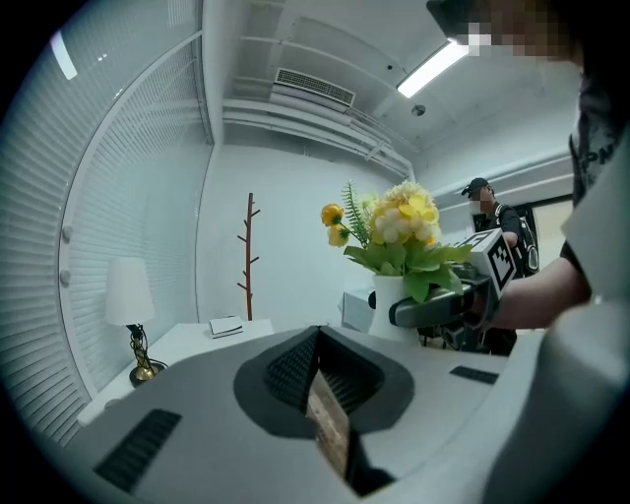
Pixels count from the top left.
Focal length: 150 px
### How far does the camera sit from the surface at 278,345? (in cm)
The surface at 278,345 sits about 7.5 cm away.

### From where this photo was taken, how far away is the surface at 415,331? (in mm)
It's roughly 144 mm from the lens.

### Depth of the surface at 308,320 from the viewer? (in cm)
Somewhere near 146.4 cm.

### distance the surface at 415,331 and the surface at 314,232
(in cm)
Around 139.9 cm.

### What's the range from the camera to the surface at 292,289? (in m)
It's roughly 1.400 m from the lens.

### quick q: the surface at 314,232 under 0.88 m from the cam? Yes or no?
no

